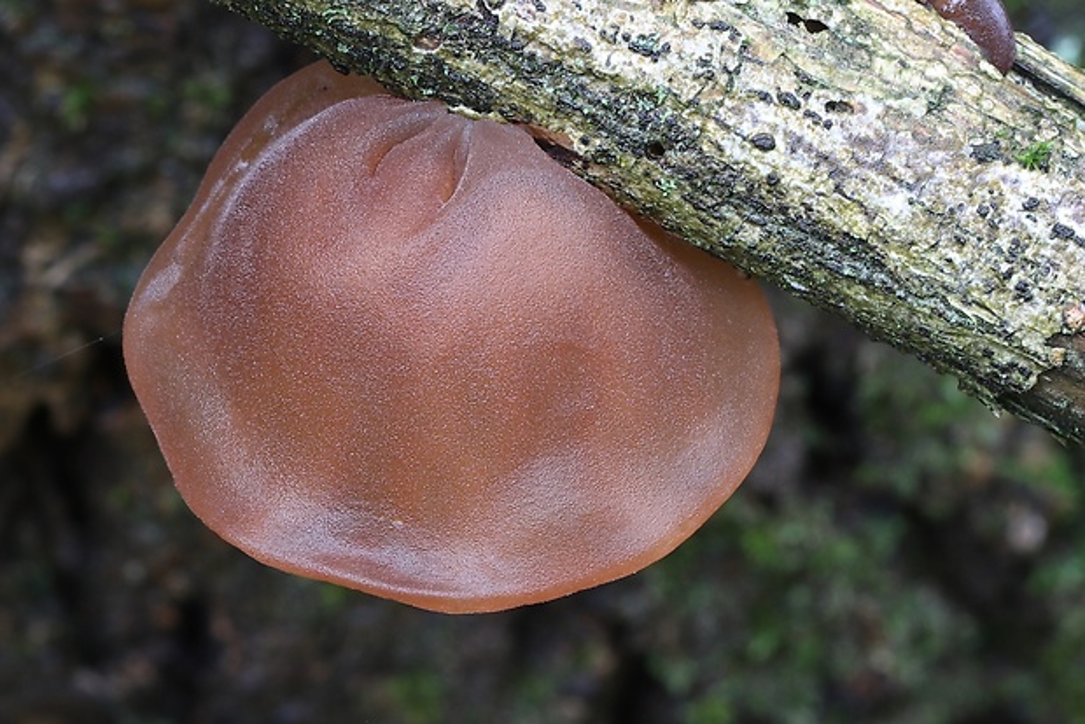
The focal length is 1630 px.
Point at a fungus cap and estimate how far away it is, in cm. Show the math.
Location: (440, 357)
Opposite edges: (151, 268), (755, 457)
Size in pixels = √((755 - 151)² + (457 - 268)²) = 633 px
Physical size ≈ 5.3 cm
Distance from the camera = focal length · physical size / size in pixels = 1630 · 5.3 / 633 = 13.6 cm
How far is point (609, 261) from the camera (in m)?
0.135
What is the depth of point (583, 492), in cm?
13.8
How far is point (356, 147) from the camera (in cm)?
13.6
